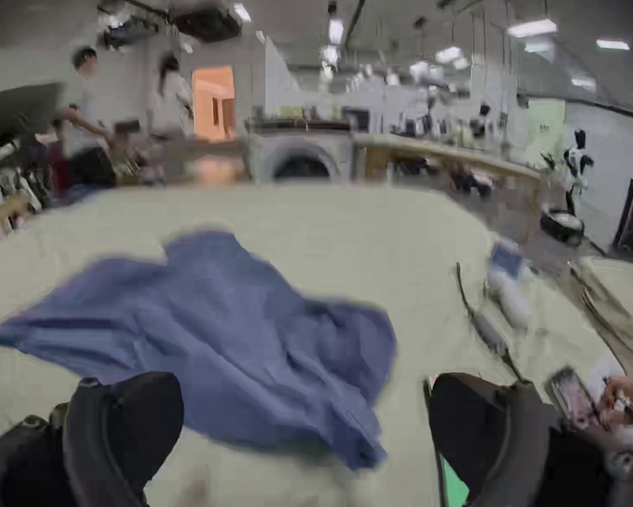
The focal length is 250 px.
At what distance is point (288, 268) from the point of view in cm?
45.0

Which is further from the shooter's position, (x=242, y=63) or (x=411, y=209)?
(x=242, y=63)

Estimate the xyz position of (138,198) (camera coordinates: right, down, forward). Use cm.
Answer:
(-76.0, -24.1, 86.0)

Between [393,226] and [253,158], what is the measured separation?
1059 mm

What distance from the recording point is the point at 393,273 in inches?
17.83

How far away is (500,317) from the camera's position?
0.345 metres

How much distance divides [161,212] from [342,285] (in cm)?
64.6

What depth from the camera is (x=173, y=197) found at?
85.4 cm

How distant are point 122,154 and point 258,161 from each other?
3.918 meters

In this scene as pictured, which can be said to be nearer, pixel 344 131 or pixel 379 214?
pixel 379 214

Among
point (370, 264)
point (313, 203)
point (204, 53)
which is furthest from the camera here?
point (204, 53)

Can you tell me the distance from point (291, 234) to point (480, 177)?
423.5cm

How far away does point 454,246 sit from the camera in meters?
0.568

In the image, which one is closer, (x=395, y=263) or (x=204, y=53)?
(x=395, y=263)

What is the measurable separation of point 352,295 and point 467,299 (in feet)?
0.710

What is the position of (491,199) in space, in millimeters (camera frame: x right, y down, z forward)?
(3086, -956, 3590)

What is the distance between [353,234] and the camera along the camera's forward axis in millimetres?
593

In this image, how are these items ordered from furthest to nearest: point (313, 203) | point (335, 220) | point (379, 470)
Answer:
point (313, 203) → point (335, 220) → point (379, 470)

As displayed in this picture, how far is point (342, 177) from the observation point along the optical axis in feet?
4.800

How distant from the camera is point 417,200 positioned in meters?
0.910

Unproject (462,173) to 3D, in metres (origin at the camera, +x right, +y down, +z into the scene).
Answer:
(2.453, -1.333, 3.551)

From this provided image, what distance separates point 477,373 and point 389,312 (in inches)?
6.25

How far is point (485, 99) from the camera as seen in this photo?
4410 mm
